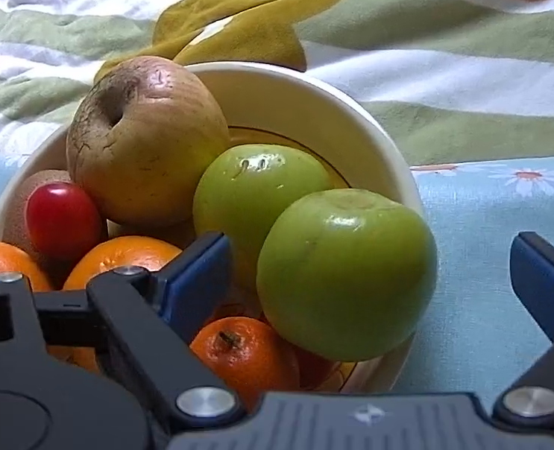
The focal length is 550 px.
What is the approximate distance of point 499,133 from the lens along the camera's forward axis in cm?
44.4

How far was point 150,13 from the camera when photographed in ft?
2.18

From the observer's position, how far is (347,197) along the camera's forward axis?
157 millimetres

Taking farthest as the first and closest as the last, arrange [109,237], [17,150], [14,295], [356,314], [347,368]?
1. [17,150]
2. [109,237]
3. [347,368]
4. [356,314]
5. [14,295]

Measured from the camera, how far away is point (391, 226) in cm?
14.8

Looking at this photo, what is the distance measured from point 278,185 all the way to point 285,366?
2.43 inches

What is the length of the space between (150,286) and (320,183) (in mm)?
98

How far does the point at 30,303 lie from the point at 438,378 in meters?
0.15

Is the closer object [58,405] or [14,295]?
[58,405]

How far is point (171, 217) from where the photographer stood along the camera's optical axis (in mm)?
216

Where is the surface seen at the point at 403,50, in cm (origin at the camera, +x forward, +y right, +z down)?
(51.1, 12.2, -16.9)

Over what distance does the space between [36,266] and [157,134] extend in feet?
0.23

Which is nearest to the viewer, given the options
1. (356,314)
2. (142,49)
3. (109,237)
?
(356,314)

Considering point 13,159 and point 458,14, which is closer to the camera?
point 13,159

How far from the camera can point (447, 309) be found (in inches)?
8.15

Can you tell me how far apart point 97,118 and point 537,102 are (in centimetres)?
38.7

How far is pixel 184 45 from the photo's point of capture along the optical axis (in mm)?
595

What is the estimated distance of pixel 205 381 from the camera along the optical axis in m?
0.07

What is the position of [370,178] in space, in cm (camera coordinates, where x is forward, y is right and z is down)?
(21.5, 3.6, -1.8)

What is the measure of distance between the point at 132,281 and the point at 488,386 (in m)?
0.14

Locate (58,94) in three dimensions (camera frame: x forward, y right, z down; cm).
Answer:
(61.2, -26.3, -14.1)

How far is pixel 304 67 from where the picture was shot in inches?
20.89

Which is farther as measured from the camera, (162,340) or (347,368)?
(347,368)
